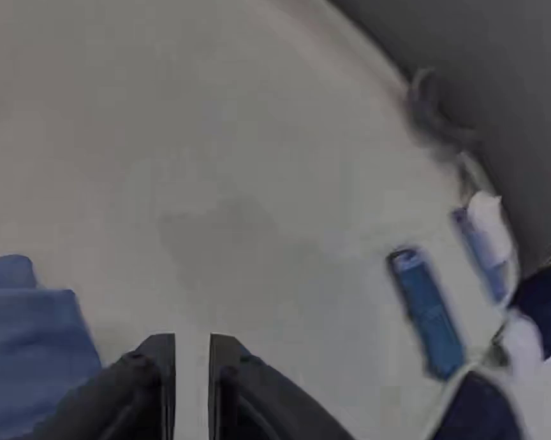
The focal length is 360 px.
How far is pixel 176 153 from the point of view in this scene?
289 mm

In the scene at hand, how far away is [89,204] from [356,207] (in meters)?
0.278

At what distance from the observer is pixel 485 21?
0.571 m

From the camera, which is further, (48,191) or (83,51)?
(83,51)

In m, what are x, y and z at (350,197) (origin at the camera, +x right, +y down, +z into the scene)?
(0.085, -0.025, 0.405)

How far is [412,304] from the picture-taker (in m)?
0.342

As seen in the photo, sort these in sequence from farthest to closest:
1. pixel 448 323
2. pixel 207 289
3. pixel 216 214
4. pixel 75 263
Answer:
pixel 448 323, pixel 216 214, pixel 207 289, pixel 75 263

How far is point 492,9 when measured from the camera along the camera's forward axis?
0.555 m

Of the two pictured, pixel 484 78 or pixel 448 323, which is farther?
pixel 484 78

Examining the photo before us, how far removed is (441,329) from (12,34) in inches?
20.01

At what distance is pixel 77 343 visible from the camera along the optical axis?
0.168 meters

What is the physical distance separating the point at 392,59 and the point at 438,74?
4.40 inches

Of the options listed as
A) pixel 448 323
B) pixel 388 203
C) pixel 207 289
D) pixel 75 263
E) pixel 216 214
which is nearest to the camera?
pixel 75 263

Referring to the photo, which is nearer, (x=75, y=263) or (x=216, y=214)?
(x=75, y=263)

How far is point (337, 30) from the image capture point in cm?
69.3

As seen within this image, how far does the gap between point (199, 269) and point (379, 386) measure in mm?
183

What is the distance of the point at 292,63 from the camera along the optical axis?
1.678 ft

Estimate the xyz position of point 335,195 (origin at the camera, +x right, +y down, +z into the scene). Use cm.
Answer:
(6.5, -2.6, 39.2)

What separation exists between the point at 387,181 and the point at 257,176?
20.8 cm

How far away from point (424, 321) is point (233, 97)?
12.10 inches

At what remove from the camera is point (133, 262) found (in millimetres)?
219

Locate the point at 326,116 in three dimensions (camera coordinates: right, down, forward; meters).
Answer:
(0.073, -0.139, 0.479)

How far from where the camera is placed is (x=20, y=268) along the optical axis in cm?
16.8
